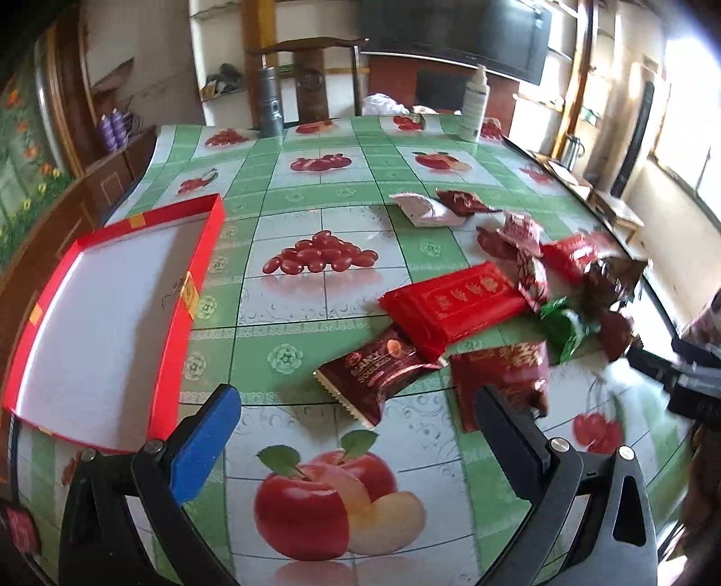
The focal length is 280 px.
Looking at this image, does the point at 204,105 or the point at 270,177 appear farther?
the point at 204,105

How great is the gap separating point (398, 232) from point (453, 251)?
54 millimetres

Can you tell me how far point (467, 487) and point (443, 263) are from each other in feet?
0.573

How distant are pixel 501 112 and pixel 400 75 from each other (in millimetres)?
786

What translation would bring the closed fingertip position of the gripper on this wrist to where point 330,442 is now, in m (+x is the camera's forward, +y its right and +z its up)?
(0.010, -0.015, -0.041)

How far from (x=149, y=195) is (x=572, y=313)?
1.884ft

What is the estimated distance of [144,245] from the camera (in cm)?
24.4

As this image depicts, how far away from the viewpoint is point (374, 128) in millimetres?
478

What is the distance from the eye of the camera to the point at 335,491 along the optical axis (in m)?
0.123

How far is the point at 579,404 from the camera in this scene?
0.476 feet

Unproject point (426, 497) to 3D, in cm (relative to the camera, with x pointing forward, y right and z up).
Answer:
(12.0, 3.7, -10.3)

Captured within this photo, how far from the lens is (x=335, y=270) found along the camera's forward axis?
0.221m

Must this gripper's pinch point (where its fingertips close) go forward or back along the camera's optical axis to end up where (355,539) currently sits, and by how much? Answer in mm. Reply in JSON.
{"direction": "back", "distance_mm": 25}

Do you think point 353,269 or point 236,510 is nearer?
point 236,510

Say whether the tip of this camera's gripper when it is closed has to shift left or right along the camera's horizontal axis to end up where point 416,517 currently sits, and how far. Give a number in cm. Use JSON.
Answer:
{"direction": "right", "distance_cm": 3.1}

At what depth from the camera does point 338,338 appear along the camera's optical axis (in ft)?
0.600

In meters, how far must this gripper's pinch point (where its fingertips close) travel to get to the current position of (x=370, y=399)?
0.020

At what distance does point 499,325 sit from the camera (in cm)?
19.0

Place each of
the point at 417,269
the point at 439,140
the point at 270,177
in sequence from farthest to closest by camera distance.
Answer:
the point at 439,140 → the point at 270,177 → the point at 417,269

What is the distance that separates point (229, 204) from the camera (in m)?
0.295

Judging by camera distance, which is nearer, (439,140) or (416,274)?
(416,274)

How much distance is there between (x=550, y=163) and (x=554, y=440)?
2347 mm

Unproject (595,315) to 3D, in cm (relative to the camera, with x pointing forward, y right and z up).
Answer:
(19.2, 22.7, -1.0)

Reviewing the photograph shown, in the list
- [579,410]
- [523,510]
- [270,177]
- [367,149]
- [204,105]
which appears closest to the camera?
[523,510]

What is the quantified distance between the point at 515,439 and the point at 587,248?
0.294 m

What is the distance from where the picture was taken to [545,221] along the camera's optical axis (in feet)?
0.944

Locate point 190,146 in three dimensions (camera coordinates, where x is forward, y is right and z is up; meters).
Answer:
(0.428, -0.342, 0.326)
